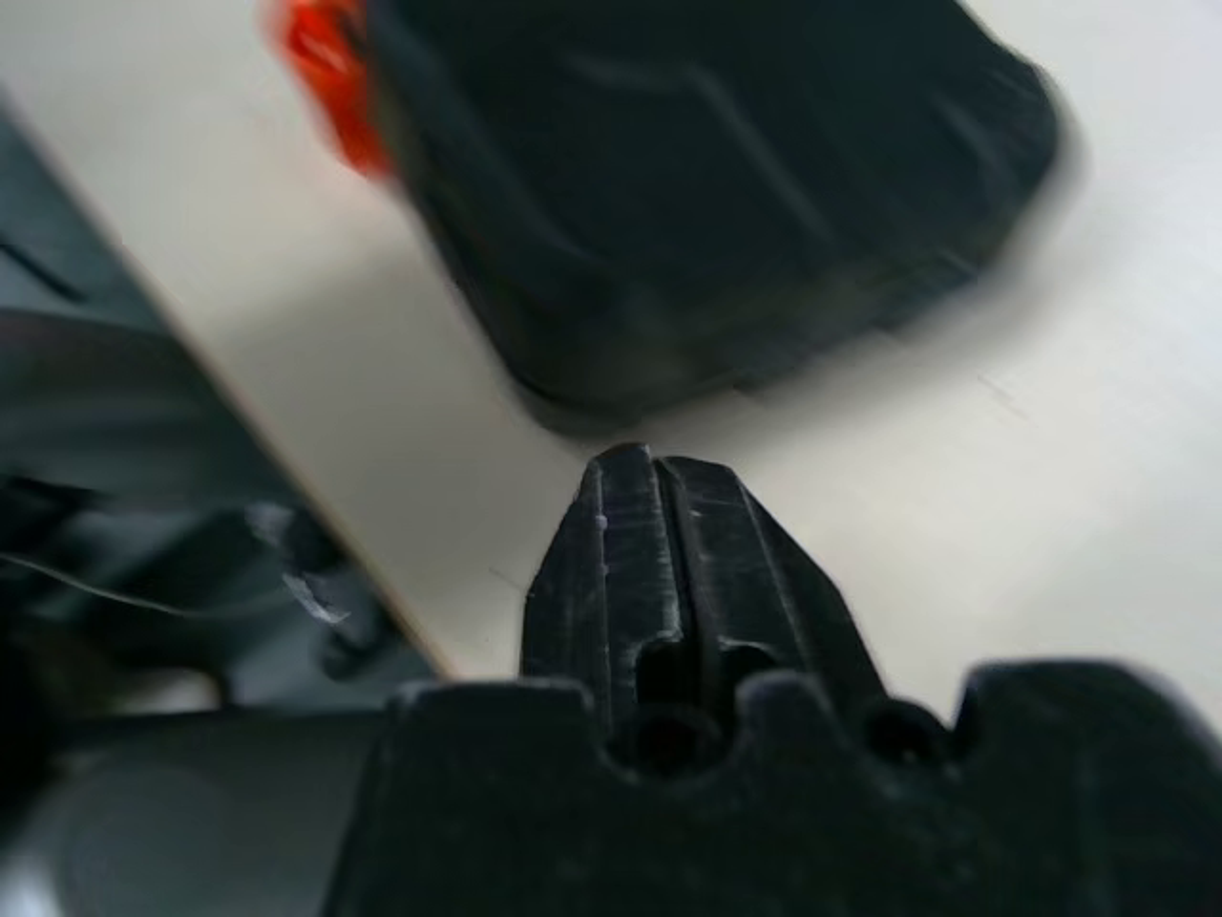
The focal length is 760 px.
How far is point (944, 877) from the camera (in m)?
0.049
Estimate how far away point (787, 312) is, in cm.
17.2
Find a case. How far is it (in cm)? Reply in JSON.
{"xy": [707, 172], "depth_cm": 17.1}
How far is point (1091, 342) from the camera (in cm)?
21.9
